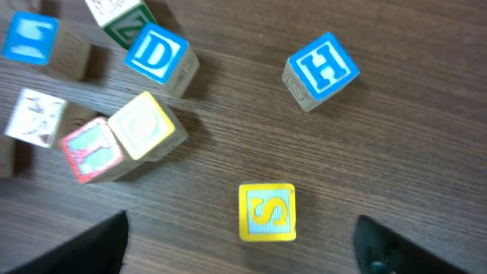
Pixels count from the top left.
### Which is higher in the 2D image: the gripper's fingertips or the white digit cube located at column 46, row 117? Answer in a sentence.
In the 2D image, the white digit cube located at column 46, row 117 appears higher than the gripper's fingertips.

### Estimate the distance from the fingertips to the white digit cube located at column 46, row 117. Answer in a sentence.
The distance separating the white digit cube located at column 46, row 117 from the fingertips is 13.2 centimeters.

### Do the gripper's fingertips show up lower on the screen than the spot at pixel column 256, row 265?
No.

